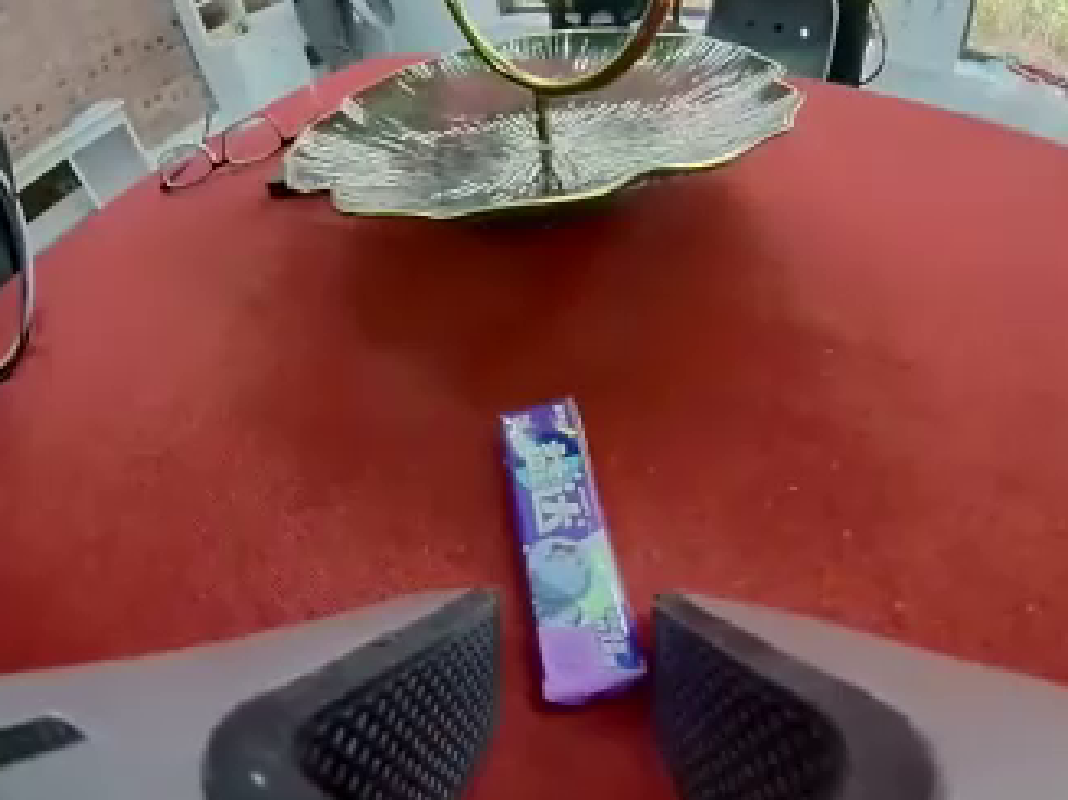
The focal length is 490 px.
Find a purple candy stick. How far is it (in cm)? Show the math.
Pixel: (569, 543)
Edge pixels: (523, 561), (613, 543)
Size in the image = √((613 − 523)² + (561 − 543)²) = 92 px
Actual size ≈ 2.1 cm
Depth = focal length × actual size / size in the image = 490 × 2.1 / 92 = 11.2 cm
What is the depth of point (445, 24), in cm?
291.7
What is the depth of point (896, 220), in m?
0.201
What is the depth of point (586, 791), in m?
0.082
